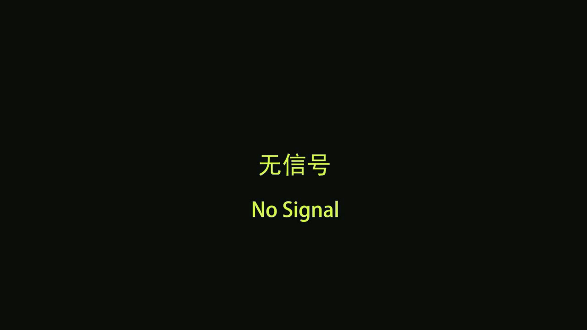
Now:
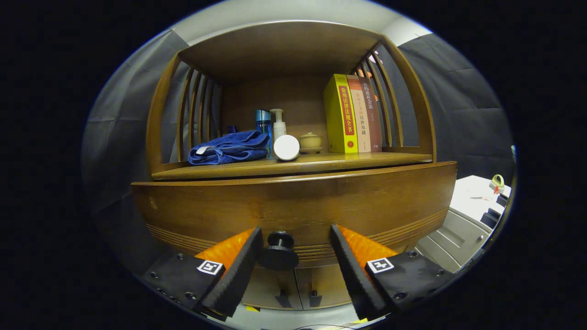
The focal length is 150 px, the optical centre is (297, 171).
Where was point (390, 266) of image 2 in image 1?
out of view
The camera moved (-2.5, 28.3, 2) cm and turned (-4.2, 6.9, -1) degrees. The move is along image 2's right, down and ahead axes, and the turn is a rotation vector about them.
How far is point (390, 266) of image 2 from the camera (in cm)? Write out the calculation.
Same point in image 1: out of view, so can't triangulate
Depth ~ 5.8 cm
